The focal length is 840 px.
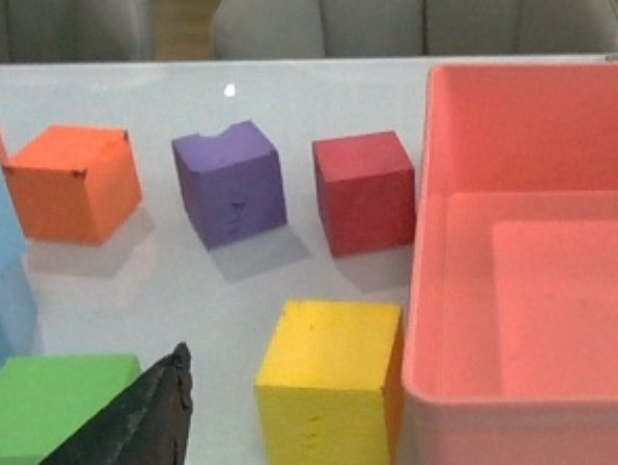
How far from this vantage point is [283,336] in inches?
16.26

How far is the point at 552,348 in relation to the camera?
477 millimetres

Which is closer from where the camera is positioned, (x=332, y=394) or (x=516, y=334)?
(x=332, y=394)

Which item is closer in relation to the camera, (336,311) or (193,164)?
(336,311)

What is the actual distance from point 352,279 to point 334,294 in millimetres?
18

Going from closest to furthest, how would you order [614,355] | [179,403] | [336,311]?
[179,403] < [336,311] < [614,355]

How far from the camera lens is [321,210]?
58.2 centimetres

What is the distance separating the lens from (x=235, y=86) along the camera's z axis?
842 millimetres

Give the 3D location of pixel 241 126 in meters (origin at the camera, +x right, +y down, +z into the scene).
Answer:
(-0.047, -0.077, 0.613)

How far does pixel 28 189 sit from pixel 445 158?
0.286 meters

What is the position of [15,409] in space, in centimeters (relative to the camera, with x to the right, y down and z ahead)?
(-12.7, 7.7, 39.5)

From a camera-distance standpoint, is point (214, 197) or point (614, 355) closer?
point (614, 355)

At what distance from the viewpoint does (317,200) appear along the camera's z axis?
1.959ft

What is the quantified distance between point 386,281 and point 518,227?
107 mm

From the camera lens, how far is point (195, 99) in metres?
0.827

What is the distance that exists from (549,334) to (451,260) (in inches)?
3.72

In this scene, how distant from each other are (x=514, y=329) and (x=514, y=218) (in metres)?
0.118

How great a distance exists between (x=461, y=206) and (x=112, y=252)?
0.823 feet

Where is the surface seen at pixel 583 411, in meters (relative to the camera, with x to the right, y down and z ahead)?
(0.100, 0.066, 0.299)

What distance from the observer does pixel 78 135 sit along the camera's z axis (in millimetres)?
625

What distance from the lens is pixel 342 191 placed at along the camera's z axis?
54.6 cm

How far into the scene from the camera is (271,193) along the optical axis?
1.955 ft

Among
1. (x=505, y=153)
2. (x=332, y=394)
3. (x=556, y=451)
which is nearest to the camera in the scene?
(x=556, y=451)
